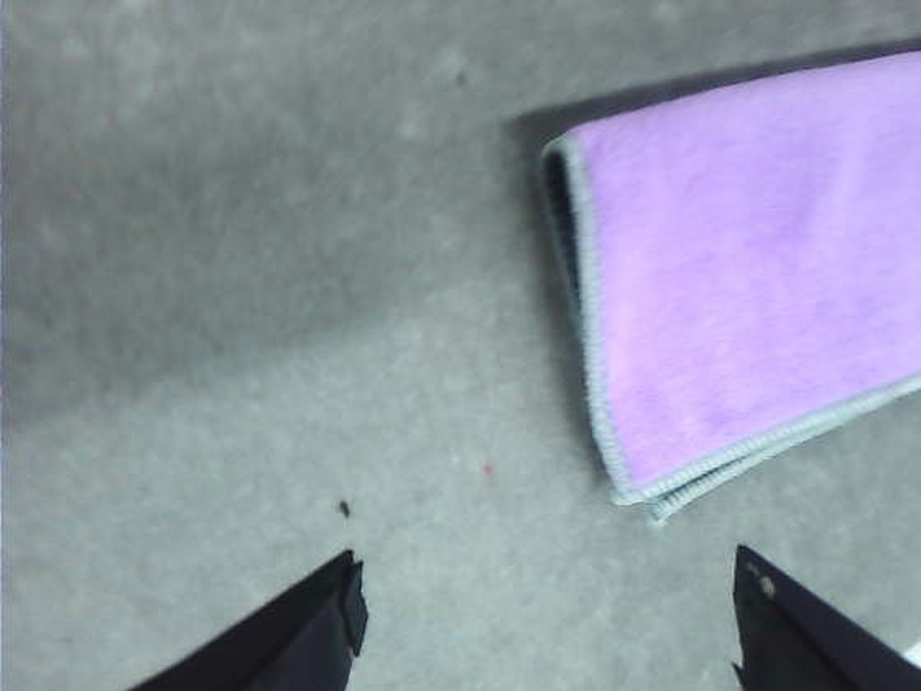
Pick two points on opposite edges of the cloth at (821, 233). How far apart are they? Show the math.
Actual size ≈ 12.3 cm
Edges: (789, 73), (859, 415)
Apparent size = √((859 − 789)² + (415 − 73)²) = 349 px
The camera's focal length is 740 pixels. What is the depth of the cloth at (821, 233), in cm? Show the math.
Depth = focal length × actual size / apparent size = 740 × 12.3 / 349 = 26.1 cm
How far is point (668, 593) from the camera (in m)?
0.265
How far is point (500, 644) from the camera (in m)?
0.240
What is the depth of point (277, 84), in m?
0.191
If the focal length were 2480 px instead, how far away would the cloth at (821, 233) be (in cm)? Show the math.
Depth = focal length × actual size / apparent size = 2480 × 12.3 / 349 = 87.4 cm
